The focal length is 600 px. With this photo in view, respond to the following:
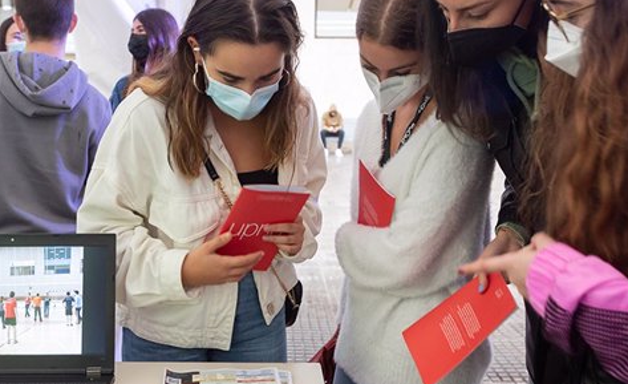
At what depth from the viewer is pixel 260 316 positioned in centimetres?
127

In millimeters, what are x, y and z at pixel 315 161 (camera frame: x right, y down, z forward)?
(2, -72, 1412)

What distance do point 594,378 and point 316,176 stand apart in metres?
0.75

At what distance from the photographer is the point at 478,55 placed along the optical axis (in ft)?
3.45

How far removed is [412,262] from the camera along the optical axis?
110 centimetres

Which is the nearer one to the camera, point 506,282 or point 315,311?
point 506,282

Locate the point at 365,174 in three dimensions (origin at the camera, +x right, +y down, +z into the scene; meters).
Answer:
(0.10, -0.03, 1.21)

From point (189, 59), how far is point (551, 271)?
81 centimetres

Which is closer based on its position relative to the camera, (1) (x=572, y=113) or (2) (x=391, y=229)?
(1) (x=572, y=113)

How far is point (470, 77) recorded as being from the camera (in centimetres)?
113

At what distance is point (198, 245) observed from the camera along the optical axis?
46.5 inches

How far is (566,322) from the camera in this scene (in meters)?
0.75

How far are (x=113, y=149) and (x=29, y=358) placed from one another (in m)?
0.41

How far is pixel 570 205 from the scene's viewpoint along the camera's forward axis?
79 centimetres

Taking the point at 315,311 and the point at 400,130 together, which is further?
the point at 315,311

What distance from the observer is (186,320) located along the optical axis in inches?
47.2

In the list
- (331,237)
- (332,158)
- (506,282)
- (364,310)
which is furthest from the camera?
(332,158)

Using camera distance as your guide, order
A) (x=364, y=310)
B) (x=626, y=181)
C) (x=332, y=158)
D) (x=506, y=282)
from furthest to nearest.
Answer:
(x=332, y=158) → (x=364, y=310) → (x=506, y=282) → (x=626, y=181)

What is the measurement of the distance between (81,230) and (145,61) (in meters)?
1.26

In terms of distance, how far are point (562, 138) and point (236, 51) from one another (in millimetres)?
613

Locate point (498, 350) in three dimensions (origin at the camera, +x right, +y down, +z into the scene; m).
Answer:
(0.92, 0.79, 3.03)

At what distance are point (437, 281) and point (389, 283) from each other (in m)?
0.09

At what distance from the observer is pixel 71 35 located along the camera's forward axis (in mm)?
2229
